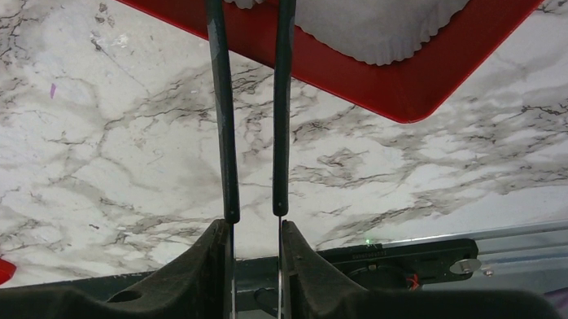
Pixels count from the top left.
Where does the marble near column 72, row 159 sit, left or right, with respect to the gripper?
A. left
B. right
A
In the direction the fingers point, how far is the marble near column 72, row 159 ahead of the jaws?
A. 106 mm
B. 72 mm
A
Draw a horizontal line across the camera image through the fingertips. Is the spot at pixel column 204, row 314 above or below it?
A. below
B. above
A
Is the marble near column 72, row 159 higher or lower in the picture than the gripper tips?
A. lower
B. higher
B
